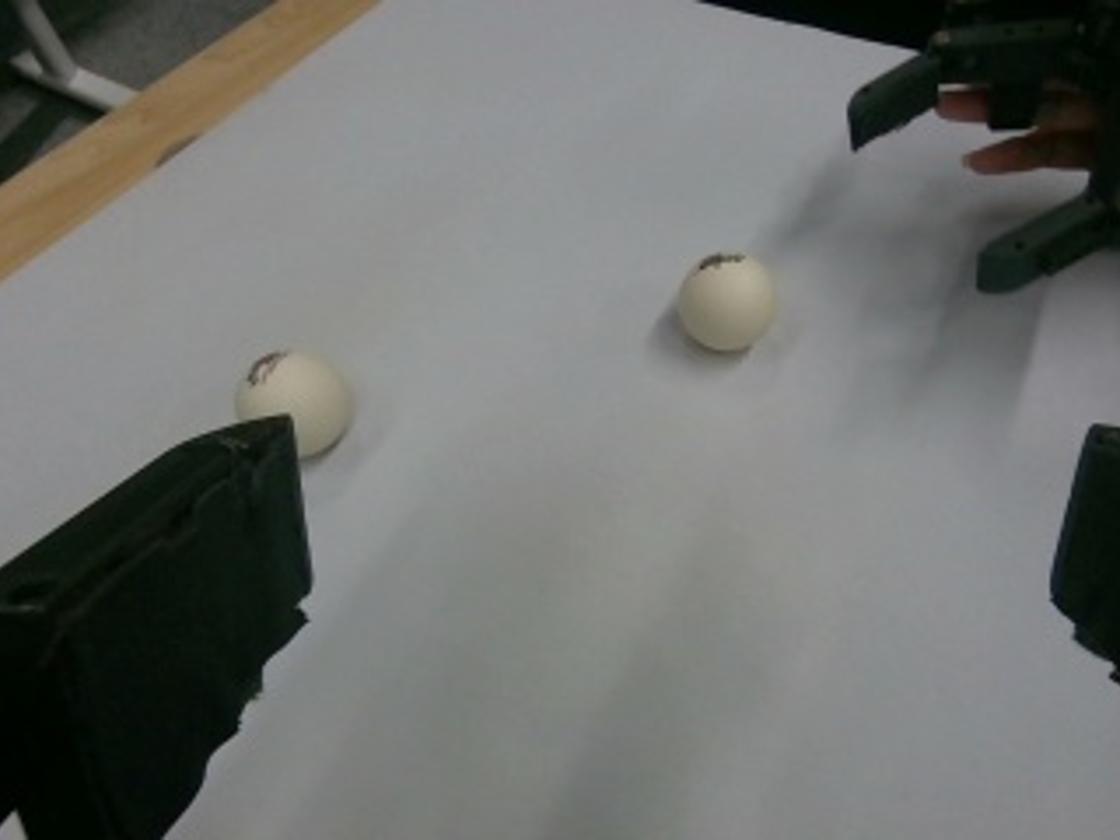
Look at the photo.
1. If tape were laid horizontally from the left edge of the picture, which would it reach using less tape, the white table tennis ball at (726, 306) or the white ping-pong ball at (292, 386)?
A: the white table tennis ball B: the white ping-pong ball
B
2. If someone meant to list the white table tennis ball at (726, 306) and the white ping-pong ball at (292, 386) from right to left but mistakenly went left to right, which would they name first, the white table tennis ball at (726, 306) or the white ping-pong ball at (292, 386)?
A: the white table tennis ball B: the white ping-pong ball
B
